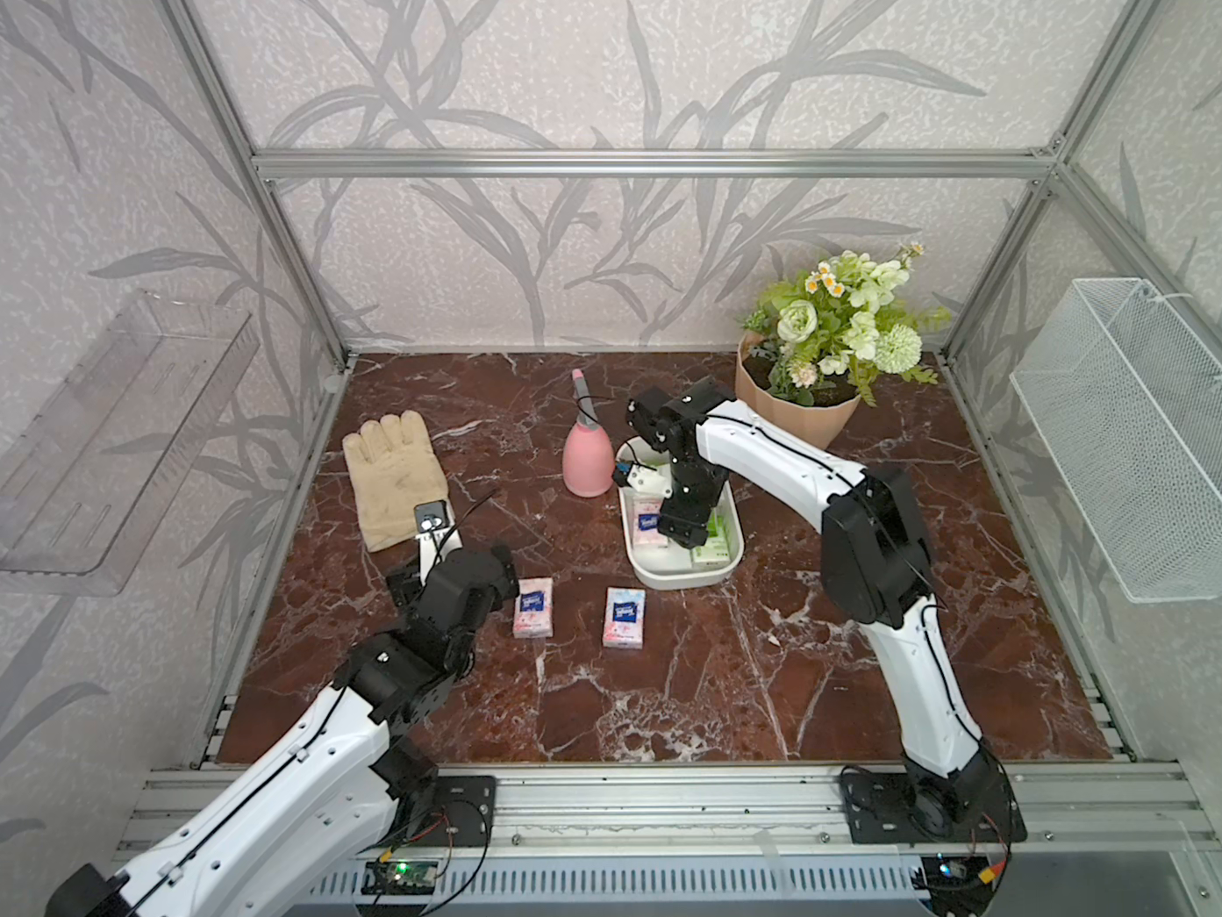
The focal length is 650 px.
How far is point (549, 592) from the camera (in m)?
0.90
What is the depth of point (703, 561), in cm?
92.9
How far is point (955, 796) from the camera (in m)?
0.64
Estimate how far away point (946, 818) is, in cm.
64.8
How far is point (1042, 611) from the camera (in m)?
0.91
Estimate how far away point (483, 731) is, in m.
0.81
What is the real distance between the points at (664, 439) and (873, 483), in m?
0.23
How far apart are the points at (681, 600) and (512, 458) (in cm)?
36.4
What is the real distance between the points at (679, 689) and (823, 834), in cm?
22.2
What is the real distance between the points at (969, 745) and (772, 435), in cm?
36.6
